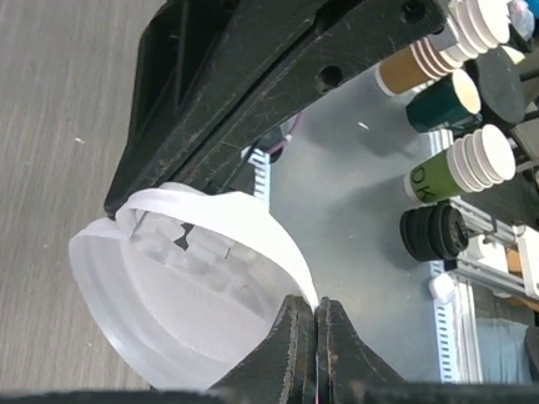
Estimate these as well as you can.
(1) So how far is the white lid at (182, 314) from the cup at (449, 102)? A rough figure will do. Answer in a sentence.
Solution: It's about 756 mm.
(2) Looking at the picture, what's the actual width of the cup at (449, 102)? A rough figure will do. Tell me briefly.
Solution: Probably around 84 mm.
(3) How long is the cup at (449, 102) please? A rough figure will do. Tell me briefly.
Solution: around 127 mm
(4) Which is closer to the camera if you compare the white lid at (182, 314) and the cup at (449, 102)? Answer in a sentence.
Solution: It looks like the white lid is nearer.
